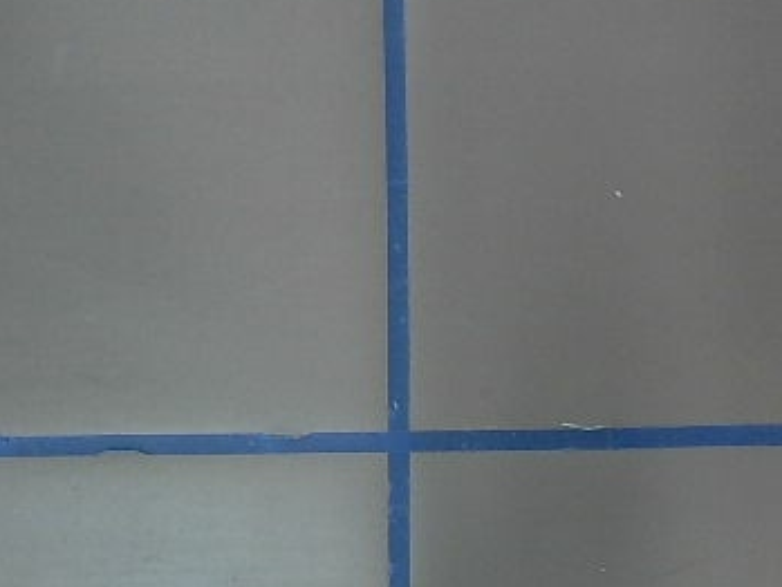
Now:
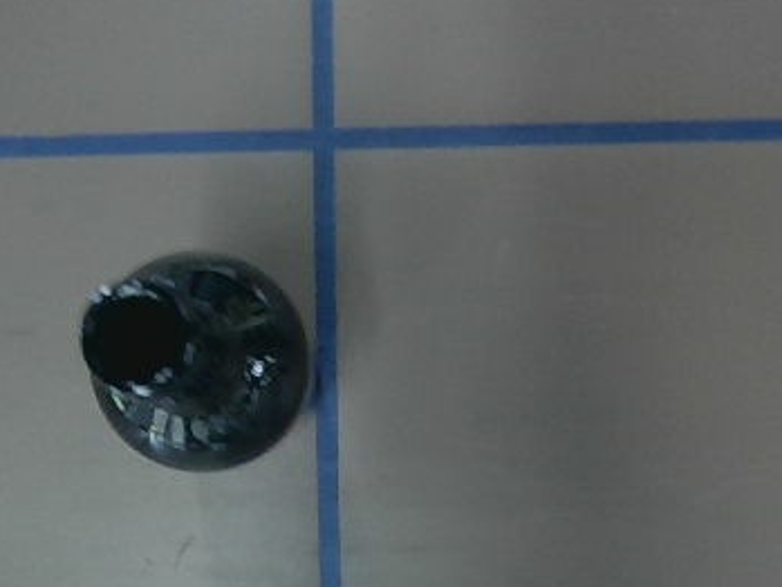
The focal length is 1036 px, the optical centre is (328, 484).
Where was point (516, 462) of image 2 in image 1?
[74, 258]
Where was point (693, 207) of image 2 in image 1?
[239, 8]
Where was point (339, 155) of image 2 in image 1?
out of view
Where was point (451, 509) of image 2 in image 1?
[13, 305]
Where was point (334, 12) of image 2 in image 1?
out of view
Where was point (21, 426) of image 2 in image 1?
out of view
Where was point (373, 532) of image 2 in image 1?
out of view
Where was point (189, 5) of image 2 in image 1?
out of view
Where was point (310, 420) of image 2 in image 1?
out of view
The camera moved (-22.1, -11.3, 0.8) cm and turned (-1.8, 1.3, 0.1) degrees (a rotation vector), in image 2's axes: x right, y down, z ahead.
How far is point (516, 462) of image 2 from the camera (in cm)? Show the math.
Same point in image 1: (74, 258)
Lens distortion: small
With the camera's turn undone = (74, 258) rotated by (1.8, -1.3, -0.1) degrees = (47, 223)
Disparity in x = 47 - 516 = -469 px
Pixels from centre = 47 - 328 = -281 px
Depth = (focal length * move right - pixels from centre * move ahead) / disparity = (1036 * (-22.1) - (-281) * 0.8) / (-469) = (-22895.6 - (-224.8)) / (-469) = -22670.8 / (-469) = 48.3 cm
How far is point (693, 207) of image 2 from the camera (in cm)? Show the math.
Same point in image 1: (239, 8)
Lens distortion: small
With the camera's turn undone = (239, 8) rotated by (1.8, -1.3, -0.1) degrees = (213, -33)
Disparity in x = 213 - 693 = -480 px
Pixels from centre = 213 - 328 = -115 px
Depth = (focal length * move right - pixels from centre * move ahead) / disparity = (1036 * (-22.1) - (-115) * 0.8) / (-480) = (-22895.6 - (-92)) / (-480) = -22803.6 / (-480) = 47.5 cm
